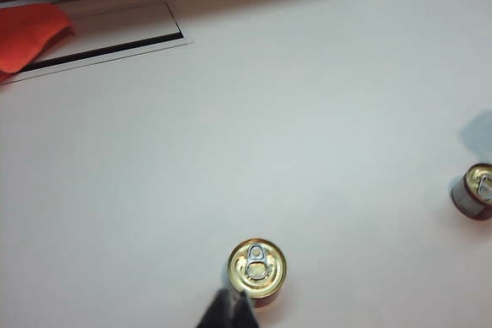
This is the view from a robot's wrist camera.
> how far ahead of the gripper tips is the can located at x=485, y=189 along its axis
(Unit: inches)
11.4
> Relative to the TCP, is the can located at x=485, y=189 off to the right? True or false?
true
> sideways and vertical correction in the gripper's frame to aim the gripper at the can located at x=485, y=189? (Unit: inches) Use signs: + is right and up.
(9.6, -6.4)
